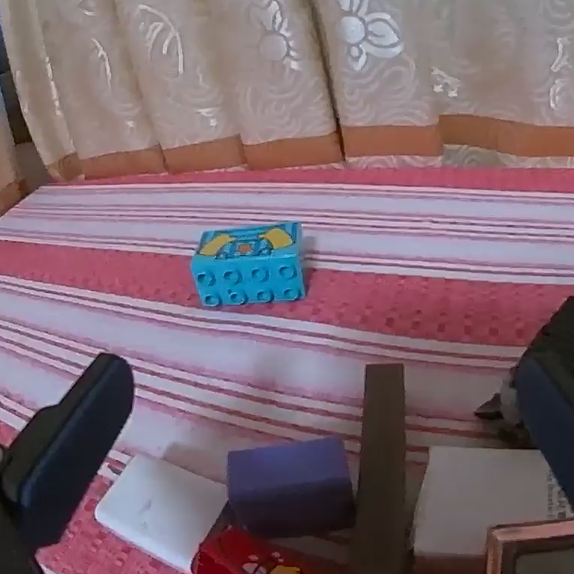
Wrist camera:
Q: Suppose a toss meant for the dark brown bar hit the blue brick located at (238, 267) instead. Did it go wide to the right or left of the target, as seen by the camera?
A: left
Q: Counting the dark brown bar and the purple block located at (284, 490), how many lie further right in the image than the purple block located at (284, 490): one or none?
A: one
